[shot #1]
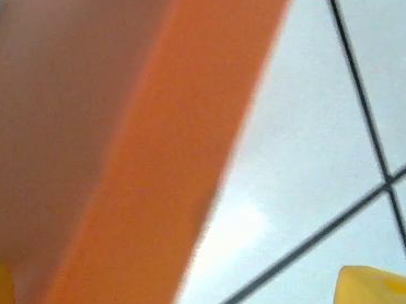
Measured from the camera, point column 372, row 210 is 7 in away.
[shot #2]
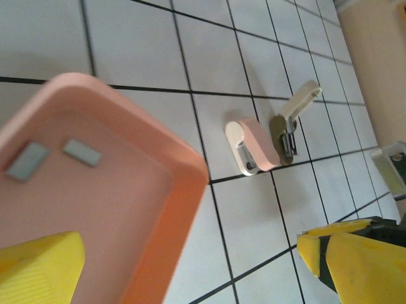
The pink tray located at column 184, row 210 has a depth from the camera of 8 in.
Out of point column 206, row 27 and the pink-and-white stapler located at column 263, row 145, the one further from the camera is point column 206, row 27.
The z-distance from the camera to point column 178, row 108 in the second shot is 10 in.
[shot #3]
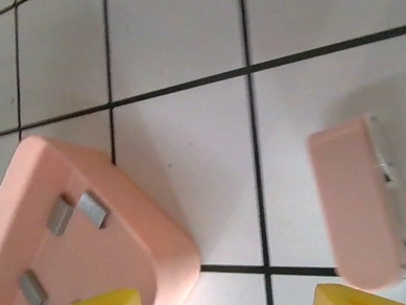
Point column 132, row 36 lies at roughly 10 in from the camera.
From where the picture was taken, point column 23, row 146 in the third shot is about 9 in away.
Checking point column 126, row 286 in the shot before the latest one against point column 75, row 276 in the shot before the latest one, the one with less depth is point column 75, row 276 in the shot before the latest one.
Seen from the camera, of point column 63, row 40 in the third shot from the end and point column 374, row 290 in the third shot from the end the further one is point column 63, row 40 in the third shot from the end.
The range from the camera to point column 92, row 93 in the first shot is 4 in.
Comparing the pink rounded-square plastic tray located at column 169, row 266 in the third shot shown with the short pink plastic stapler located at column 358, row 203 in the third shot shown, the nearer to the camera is the short pink plastic stapler.
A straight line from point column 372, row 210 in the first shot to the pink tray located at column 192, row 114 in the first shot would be 4 in long.
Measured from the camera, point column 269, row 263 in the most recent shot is 8 in away.
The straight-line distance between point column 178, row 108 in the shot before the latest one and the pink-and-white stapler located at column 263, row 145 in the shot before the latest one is 4 in.
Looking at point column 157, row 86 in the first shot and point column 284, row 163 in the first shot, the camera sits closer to point column 157, row 86 in the first shot.
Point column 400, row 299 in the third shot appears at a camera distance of 7 in.
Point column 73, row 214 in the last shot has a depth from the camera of 11 in.
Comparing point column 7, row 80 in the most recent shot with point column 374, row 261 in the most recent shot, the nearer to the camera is point column 374, row 261 in the most recent shot.
